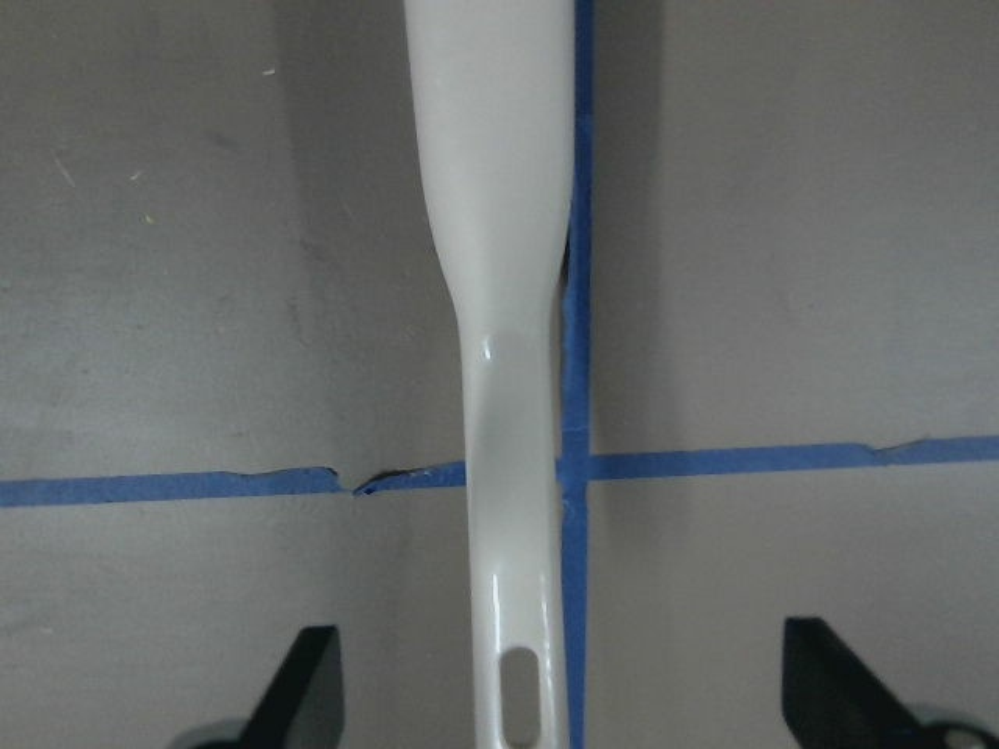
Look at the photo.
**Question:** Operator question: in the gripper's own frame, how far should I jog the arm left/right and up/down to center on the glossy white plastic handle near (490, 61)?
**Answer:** 15 mm left, 129 mm up

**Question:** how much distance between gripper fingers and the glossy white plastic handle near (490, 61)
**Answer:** 131 mm

